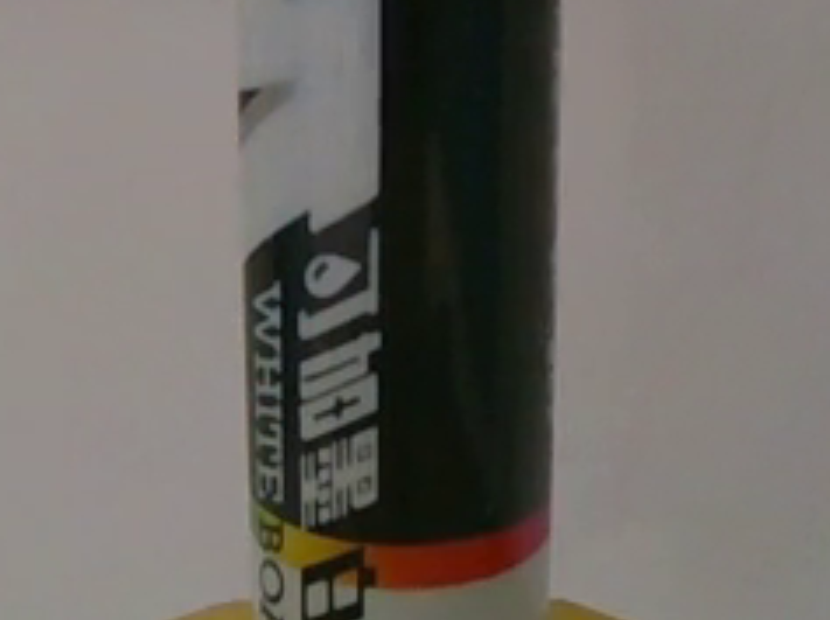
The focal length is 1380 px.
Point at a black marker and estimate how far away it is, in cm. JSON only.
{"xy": [393, 43], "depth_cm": 6.3}
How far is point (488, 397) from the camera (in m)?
0.067
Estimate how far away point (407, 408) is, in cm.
6.6
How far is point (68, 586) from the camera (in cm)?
20.7
